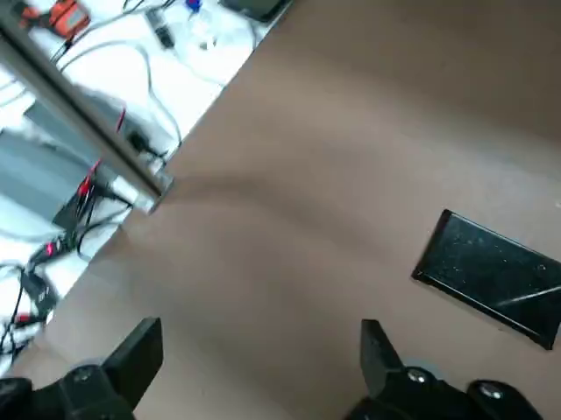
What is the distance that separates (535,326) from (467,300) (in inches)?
3.72

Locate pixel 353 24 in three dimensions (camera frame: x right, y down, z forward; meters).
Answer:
(0.163, -0.434, 0.767)

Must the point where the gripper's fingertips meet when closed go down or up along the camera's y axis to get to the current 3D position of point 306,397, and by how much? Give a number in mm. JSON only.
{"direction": "down", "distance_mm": 216}

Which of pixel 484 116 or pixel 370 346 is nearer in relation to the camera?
pixel 370 346

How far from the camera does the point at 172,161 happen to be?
67.2cm

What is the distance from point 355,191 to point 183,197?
0.317 meters

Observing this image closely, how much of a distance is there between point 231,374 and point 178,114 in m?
0.520

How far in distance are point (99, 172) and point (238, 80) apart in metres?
0.342

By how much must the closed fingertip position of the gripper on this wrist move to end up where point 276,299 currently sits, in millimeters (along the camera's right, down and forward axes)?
(-1, 87, 394)

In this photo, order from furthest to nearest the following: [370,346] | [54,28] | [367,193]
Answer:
[54,28], [367,193], [370,346]

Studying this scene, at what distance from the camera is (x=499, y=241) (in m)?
0.537

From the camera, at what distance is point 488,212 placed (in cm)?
56.8

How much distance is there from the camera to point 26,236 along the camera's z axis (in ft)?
2.106

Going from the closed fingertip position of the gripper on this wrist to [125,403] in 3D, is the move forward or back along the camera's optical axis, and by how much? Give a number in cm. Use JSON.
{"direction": "back", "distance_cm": 7.7}

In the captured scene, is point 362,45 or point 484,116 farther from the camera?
point 362,45

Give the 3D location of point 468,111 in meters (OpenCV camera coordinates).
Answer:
(0.358, -0.199, 0.648)

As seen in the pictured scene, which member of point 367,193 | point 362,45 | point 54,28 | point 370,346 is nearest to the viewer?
point 370,346

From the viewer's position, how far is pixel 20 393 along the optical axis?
0.091 m

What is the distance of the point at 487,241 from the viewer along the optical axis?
0.539 meters

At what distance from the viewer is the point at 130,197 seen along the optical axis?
650 millimetres

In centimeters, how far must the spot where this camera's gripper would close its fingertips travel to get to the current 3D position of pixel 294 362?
39.6

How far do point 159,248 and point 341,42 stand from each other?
582 mm

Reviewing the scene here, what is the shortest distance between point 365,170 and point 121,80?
590 mm

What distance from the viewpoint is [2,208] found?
2.202 feet

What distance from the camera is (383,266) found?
0.552m

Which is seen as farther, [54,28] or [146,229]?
[54,28]

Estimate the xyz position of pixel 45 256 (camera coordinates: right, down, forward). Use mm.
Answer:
(-431, 77, 614)
